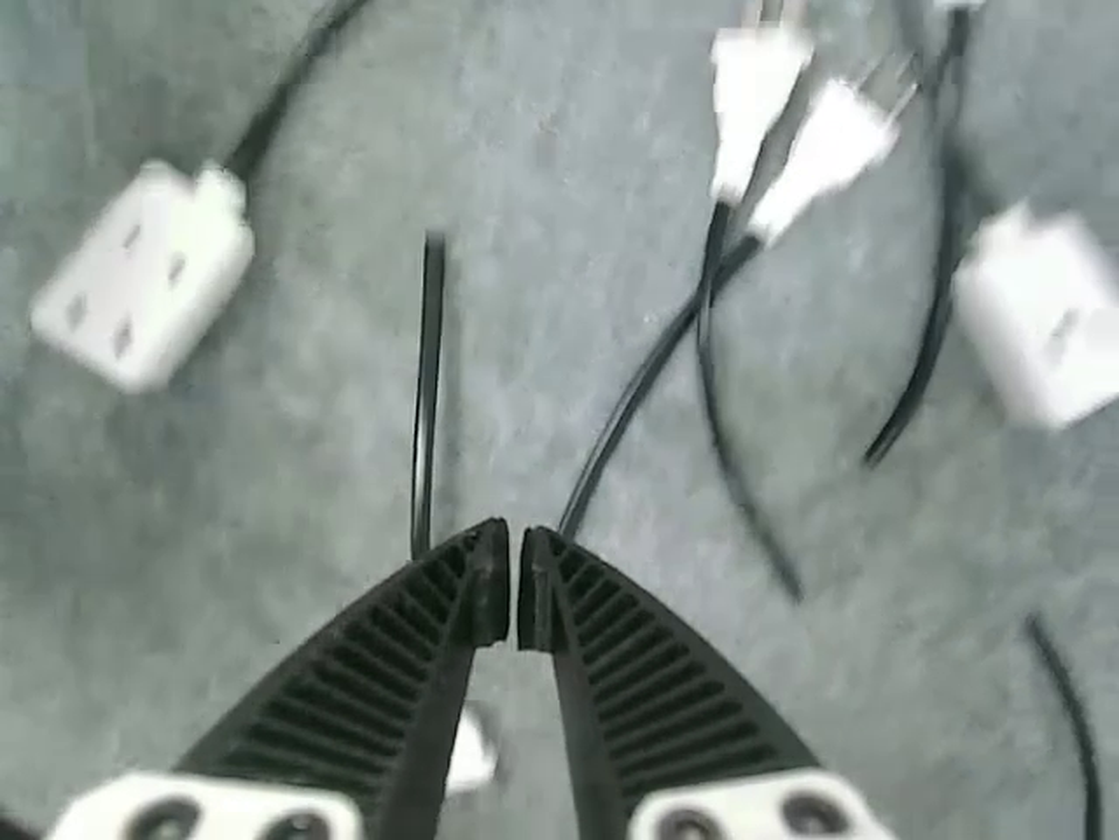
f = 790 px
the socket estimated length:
2.4 in.
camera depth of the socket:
7.9 in.
